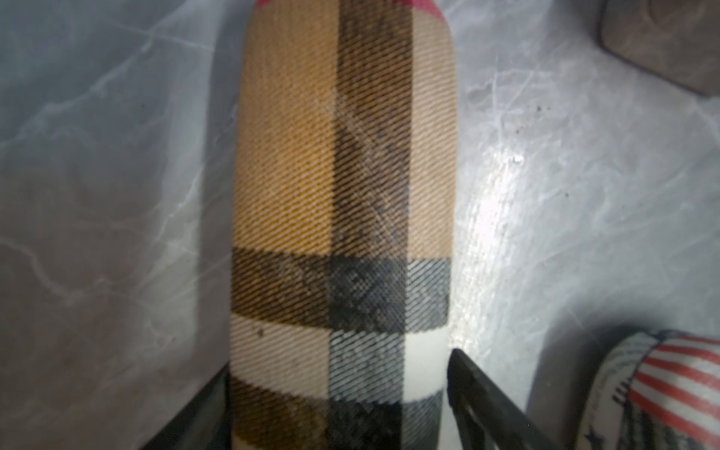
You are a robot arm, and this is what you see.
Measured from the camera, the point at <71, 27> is 0.08 metres away.
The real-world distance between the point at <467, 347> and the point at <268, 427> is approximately 0.08 metres.
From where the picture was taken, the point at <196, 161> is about 0.09 metres away.
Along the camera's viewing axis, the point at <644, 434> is 0.09 metres out.
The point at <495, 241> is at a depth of 0.10 metres.
